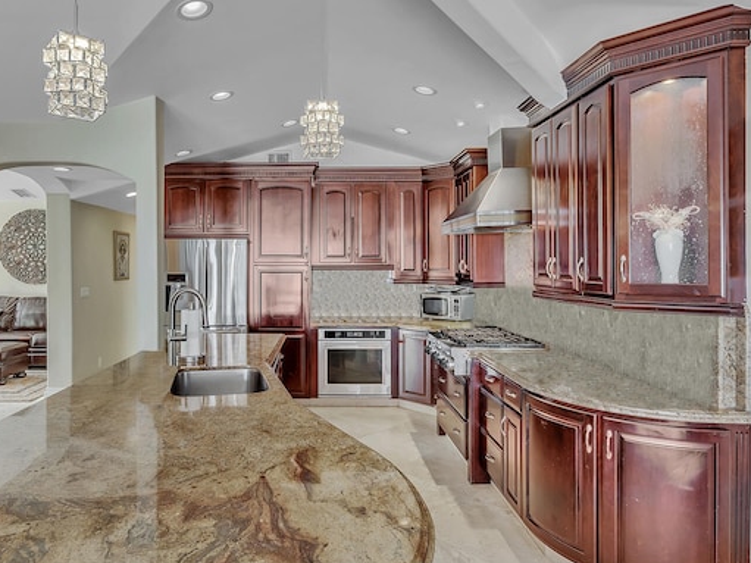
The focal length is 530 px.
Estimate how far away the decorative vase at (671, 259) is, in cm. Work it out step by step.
Endpoints: (668, 228), (672, 284)
Physical size ~ 23.8 cm
Apparent size = sqrt((672 - 668)**2 + (284 - 228)**2) = 56 px
Depth = focal length * physical size / apparent size = 530 * 23.8 / 56 = 225.2 cm
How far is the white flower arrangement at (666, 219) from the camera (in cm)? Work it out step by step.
Endpoints: (632, 214), (697, 214)
Physical size ~ 28.3 cm
Apparent size = 697 - 632 = 65 px
Depth = focal length * physical size / apparent size = 530 * 28.3 / 65 = 230.8 cm
